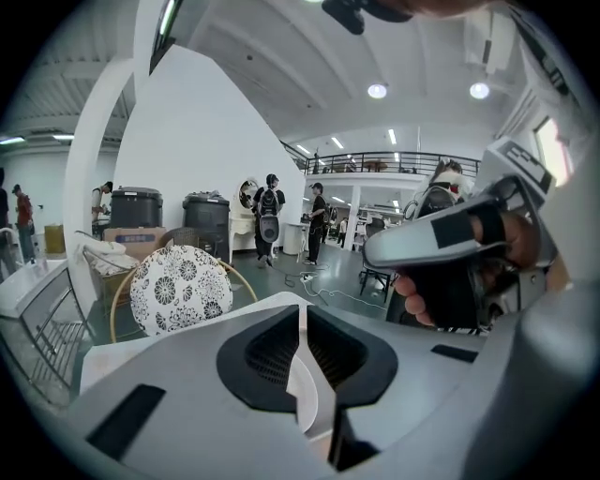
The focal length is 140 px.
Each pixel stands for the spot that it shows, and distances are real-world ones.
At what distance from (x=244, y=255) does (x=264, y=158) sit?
2.05 metres

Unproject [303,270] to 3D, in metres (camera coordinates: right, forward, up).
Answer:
(0.015, 2.517, -0.576)

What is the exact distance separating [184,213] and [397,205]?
8.18 metres

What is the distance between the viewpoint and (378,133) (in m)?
5.28

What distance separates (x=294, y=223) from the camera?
3.87m

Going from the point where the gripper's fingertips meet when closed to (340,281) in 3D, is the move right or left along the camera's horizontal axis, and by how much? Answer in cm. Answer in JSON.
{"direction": "right", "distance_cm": 63.4}

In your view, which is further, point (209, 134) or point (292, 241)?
point (292, 241)

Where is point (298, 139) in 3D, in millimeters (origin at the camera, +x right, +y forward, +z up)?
(-212, 6820, 5448)

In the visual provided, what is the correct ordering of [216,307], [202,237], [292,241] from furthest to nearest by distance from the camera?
[292,241]
[202,237]
[216,307]

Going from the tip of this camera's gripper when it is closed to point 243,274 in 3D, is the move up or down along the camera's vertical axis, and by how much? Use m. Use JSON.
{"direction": "down", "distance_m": 0.465}

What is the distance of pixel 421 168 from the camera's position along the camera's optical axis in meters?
4.15

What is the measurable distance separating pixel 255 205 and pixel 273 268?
1.11 meters

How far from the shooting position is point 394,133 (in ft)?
16.05

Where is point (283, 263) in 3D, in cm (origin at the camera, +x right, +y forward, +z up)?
(-36.2, 267.5, -48.6)

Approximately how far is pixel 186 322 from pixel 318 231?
2.73m

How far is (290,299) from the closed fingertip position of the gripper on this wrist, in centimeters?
38.8

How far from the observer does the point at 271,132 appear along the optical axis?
2.63 m

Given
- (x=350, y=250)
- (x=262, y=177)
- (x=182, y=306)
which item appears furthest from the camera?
(x=350, y=250)

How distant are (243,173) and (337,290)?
8.492ft

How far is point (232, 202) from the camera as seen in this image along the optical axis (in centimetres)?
240.2

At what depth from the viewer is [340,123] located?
518.4 centimetres

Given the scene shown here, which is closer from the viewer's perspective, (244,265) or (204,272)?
(204,272)

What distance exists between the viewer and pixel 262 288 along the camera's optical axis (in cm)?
167.9

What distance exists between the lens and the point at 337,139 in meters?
6.51

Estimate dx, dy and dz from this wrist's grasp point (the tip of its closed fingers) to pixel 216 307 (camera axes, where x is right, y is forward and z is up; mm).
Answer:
(-368, 394, -237)

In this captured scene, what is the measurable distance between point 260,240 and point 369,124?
6.52 meters

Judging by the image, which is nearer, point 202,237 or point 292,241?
point 202,237
